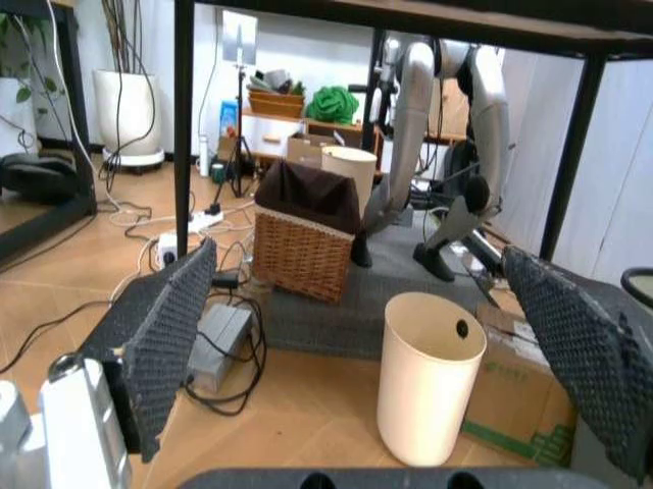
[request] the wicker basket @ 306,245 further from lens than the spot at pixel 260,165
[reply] no
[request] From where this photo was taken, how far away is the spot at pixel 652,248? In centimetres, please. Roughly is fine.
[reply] 124
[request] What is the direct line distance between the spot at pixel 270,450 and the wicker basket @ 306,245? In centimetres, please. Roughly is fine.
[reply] 44
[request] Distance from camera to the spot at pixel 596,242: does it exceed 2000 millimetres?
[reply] no
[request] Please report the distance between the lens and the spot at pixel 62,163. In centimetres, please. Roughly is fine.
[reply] 167
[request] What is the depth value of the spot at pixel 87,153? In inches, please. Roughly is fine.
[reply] 63
